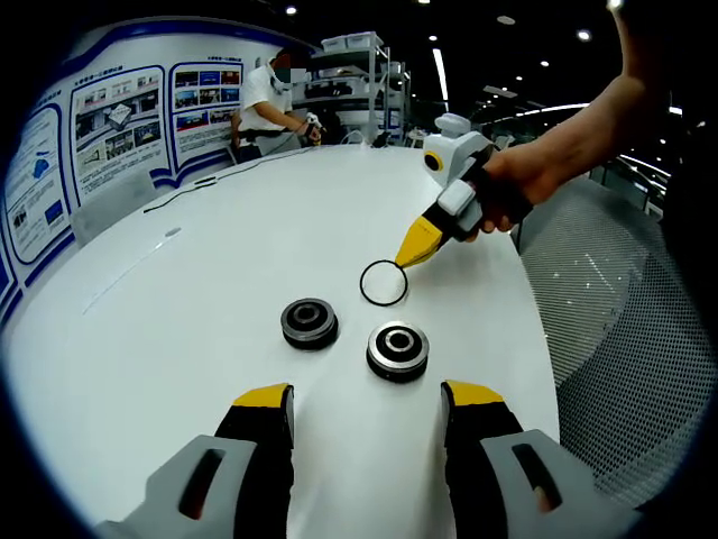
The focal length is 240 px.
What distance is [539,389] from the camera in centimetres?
13.0

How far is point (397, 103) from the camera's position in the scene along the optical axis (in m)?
2.70

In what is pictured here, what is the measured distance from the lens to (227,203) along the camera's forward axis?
470mm

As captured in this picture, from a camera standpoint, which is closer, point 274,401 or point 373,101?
point 274,401

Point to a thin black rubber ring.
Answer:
(366, 284)

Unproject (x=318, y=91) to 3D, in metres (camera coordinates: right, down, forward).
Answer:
(-0.480, -1.935, 1.915)

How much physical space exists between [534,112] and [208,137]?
248.05 inches

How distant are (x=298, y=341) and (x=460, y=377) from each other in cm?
11.8

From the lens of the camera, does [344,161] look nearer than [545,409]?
No

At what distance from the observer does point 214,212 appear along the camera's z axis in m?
0.43

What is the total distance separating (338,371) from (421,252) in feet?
0.40

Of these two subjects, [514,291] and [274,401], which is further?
[514,291]

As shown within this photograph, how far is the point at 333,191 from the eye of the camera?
19.64 inches

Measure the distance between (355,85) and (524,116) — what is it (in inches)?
175.90

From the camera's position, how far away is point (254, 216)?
39.3 cm

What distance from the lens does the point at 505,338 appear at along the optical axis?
17.3cm

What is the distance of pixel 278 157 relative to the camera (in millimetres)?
1098

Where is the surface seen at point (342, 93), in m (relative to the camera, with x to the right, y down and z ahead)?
(-0.210, -1.820, 1.864)
